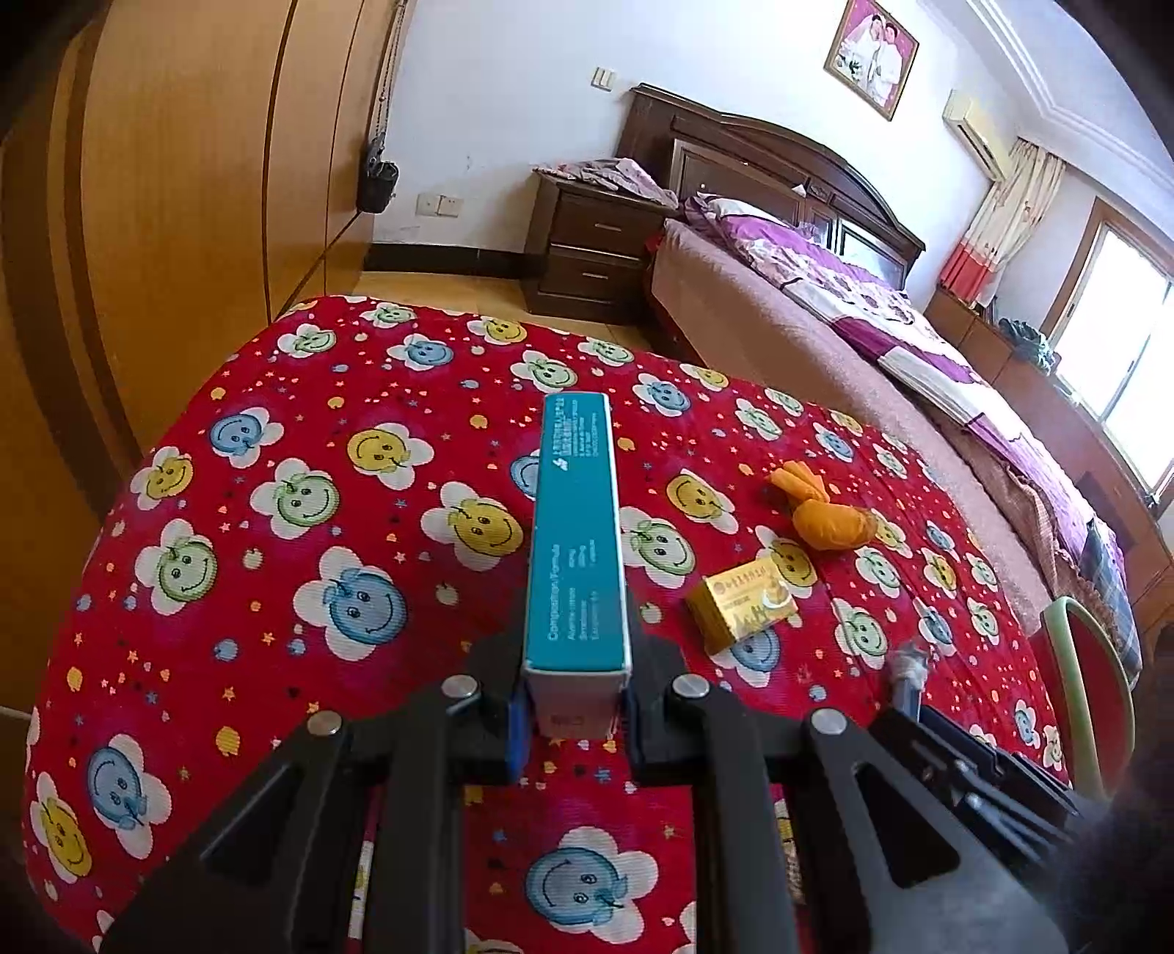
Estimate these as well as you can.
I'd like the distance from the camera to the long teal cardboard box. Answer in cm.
about 9.1 cm
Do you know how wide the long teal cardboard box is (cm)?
about 1.8 cm
